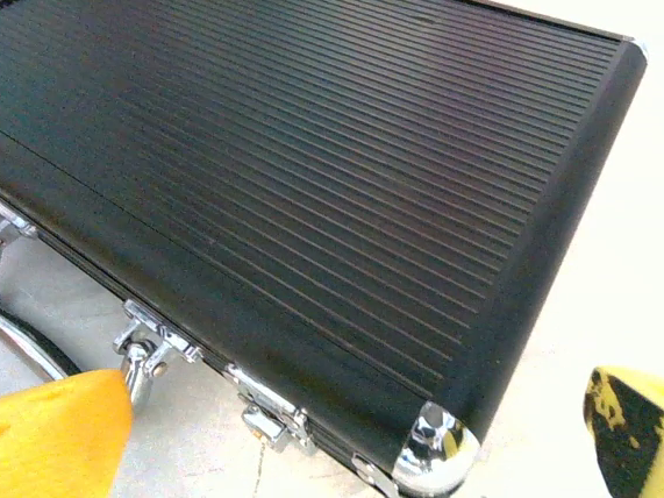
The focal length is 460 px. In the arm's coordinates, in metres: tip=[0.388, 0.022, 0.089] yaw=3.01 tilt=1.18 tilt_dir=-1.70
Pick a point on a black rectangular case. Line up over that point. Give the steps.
Black rectangular case: at (333, 165)
Going straight down, the gripper lands at: (356, 420)
Gap right in the image ~ -0.008 m
Gap up in the image ~ 0.080 m
Image right, in the arm's axes = (cos(yaw), sin(yaw)) = (cos(3.01), sin(3.01)) = (-0.991, 0.131)
Image up, in the arm's axes = (-sin(yaw), cos(yaw)) = (-0.131, -0.991)
Move = gap right * image right + gap up * image up = -0.008 * (-0.991, 0.131) + 0.080 * (-0.131, -0.991) = (-0.003, -0.080) m
Target = tip + move = (0.388, 0.022) + (-0.003, -0.080) = (0.385, -0.058) m
Distance to move = sqrt((-0.003)**2 + (-0.080)**2) = 0.080 m
Lined up already (within 0.02 m)? 0.080 >= 0.02, so no
